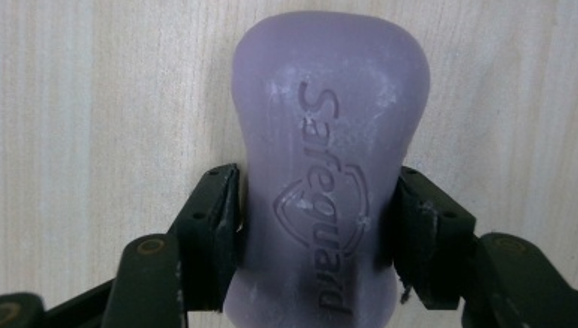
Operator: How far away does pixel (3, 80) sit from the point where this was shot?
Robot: approximately 9.8 cm
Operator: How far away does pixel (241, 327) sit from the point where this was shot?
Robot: approximately 8.5 cm
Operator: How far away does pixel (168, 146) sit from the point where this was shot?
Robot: approximately 10.5 cm
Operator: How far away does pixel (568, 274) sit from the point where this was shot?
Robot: approximately 12.2 cm
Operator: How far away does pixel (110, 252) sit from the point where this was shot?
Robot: approximately 11.0 cm
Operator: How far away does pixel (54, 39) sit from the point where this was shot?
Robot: approximately 9.8 cm
